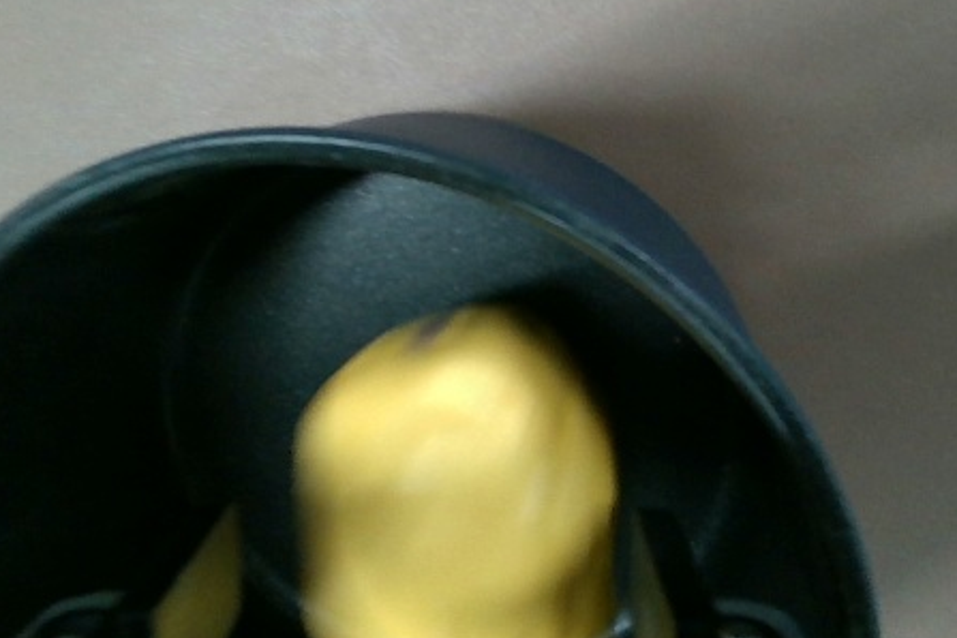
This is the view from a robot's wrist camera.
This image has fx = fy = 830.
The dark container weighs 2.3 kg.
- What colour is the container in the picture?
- The container is a very dark colour, close to black.
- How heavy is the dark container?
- The dark container weighs 2.3 kg.
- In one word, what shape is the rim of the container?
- Round
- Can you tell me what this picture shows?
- A blurry, rounded yellow object is seen over a dark round container that sits on a plain brownish-grey surface, with parts of a gripper at the bottom edge.
